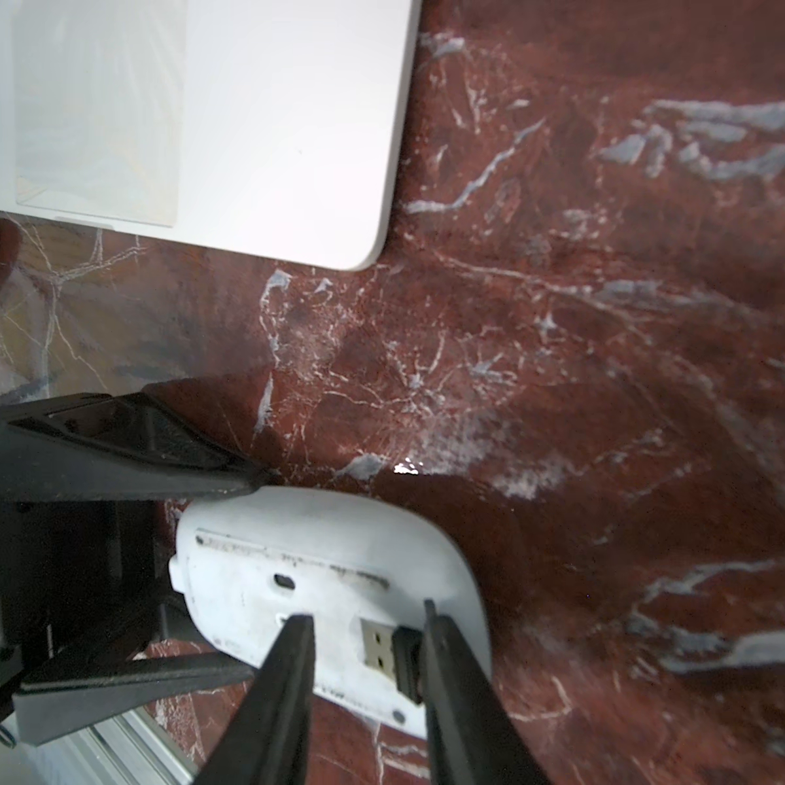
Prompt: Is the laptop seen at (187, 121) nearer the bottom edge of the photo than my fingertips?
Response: No.

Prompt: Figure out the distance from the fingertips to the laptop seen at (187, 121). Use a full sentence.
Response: From the fingertips, the distance to the laptop seen at (187, 121) comes to 158 millimeters.

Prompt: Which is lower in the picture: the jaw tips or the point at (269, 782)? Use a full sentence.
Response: The point at (269, 782) is lower in the picture.

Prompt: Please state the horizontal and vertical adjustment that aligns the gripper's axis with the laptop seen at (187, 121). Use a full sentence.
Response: The alignment correction needed for the laptop seen at (187, 121) in the end effector's frame is 62 millimeters left and 96 millimeters up.

